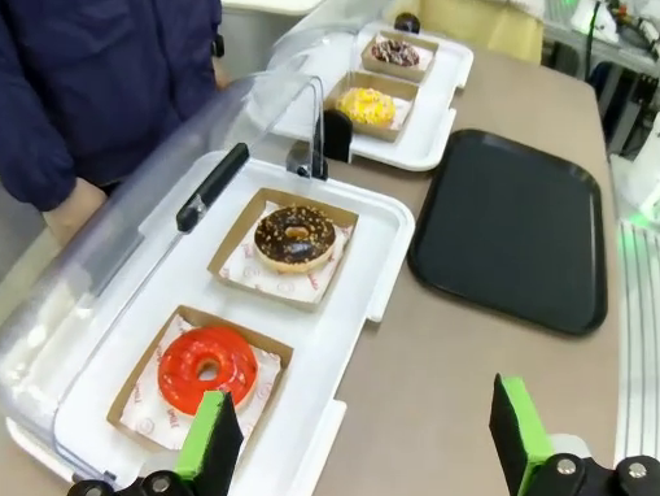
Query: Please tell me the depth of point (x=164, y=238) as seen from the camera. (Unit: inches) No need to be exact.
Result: It's about 13 inches away.
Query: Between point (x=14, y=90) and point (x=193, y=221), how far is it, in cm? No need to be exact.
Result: Roughly 36 centimetres in a straight line.
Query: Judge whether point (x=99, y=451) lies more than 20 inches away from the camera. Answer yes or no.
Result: no
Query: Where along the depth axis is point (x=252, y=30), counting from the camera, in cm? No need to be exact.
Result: 118 centimetres or so.
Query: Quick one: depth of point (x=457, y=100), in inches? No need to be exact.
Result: Roughly 32 inches.
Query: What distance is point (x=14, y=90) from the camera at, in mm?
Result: It's 452 millimetres away.
